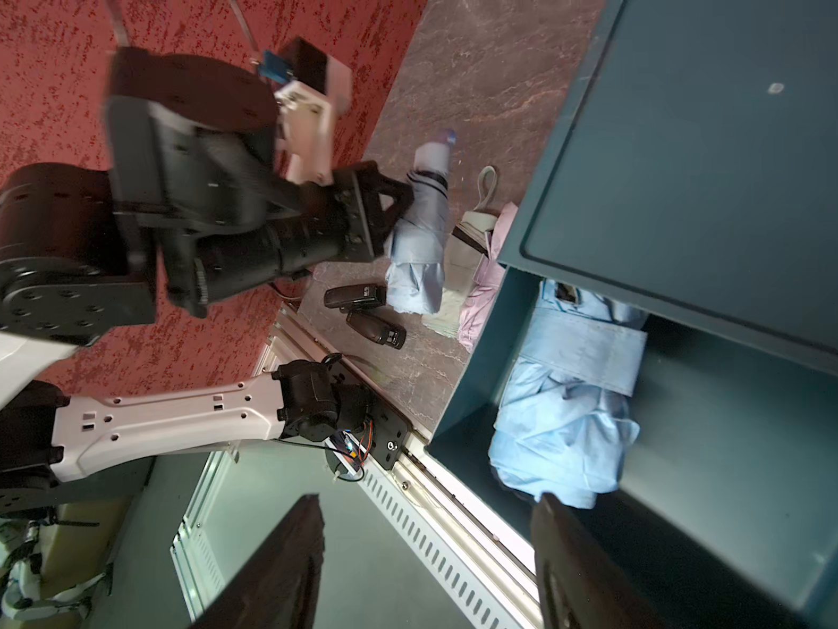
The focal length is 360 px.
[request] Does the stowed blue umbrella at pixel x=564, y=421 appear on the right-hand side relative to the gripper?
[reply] yes
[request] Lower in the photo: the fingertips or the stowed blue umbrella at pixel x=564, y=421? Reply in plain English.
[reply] The fingertips are lower in the photo.
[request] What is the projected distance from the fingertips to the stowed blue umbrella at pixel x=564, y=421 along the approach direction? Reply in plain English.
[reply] It's 3.3 in.
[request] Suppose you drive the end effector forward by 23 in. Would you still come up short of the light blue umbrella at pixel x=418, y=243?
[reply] no
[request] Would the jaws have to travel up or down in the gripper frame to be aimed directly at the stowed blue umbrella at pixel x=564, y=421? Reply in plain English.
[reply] It's down.
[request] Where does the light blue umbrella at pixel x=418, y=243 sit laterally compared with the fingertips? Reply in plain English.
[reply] That's 0.2 in left.
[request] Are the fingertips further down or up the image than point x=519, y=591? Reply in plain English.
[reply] The fingertips are further up in the image.
